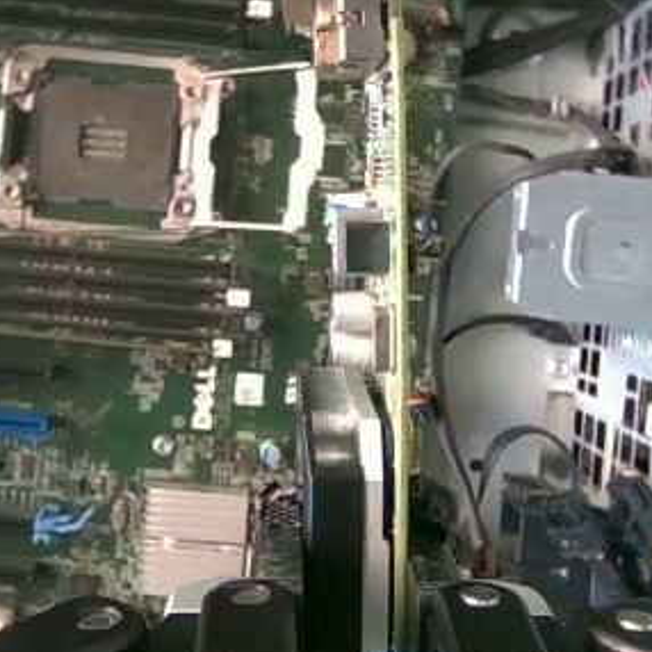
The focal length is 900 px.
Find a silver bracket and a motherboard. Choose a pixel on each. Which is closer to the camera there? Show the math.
Silver bracket: at (612, 249), depth ≈ 29.3 cm
Motherboard: at (64, 213), depth ≈ 36.6 cm
Comparison: 29.3 < 36.6
Closer to the camera: silver bracket
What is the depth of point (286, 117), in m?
0.371
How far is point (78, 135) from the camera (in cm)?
36.6
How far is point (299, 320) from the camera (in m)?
0.370
